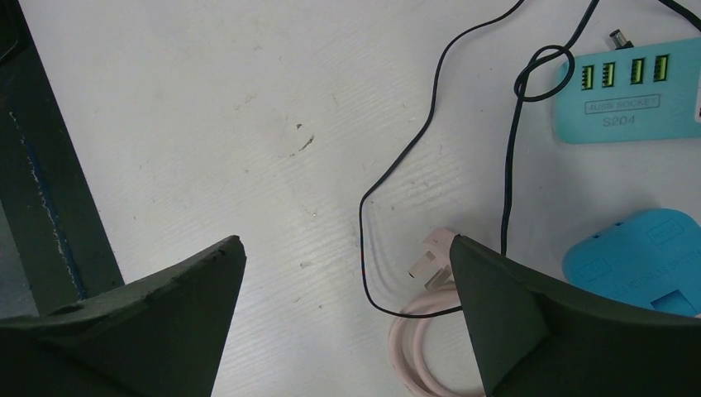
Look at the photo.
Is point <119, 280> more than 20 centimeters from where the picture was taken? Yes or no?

yes

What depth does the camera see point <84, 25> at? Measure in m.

0.36

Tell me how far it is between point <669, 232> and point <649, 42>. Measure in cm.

12

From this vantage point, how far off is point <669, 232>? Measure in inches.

7

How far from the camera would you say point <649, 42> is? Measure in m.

0.22

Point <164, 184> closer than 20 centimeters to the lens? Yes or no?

no

